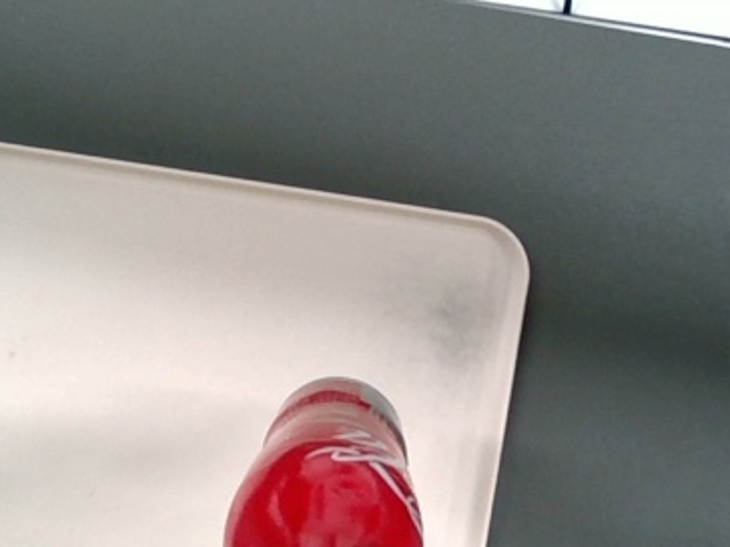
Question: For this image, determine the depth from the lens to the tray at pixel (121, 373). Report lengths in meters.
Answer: ~0.475 meters

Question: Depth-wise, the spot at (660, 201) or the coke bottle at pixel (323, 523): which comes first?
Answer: the coke bottle at pixel (323, 523)

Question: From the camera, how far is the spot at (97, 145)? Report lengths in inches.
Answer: ~19.3 inches

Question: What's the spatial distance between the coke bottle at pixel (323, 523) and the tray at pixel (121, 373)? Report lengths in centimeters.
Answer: ~35.4 centimeters

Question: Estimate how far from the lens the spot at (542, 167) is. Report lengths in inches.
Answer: ~19.1 inches

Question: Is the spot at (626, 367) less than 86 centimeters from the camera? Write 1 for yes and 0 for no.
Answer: 1

